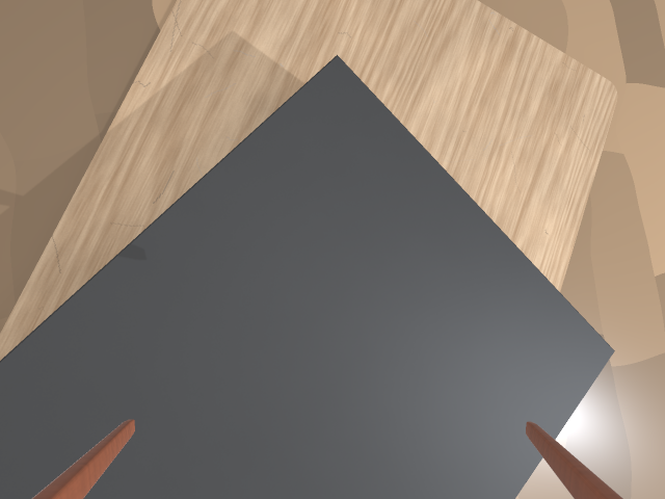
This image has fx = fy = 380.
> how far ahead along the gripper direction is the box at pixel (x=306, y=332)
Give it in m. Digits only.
0.074
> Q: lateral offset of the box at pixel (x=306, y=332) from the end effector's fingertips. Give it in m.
left by 0.011
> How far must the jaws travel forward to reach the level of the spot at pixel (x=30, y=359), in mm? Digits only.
49
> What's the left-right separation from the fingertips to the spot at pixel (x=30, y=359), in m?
left by 0.117
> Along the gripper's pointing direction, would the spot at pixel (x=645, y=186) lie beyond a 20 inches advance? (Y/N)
N
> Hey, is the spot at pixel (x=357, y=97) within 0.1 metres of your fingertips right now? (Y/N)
N
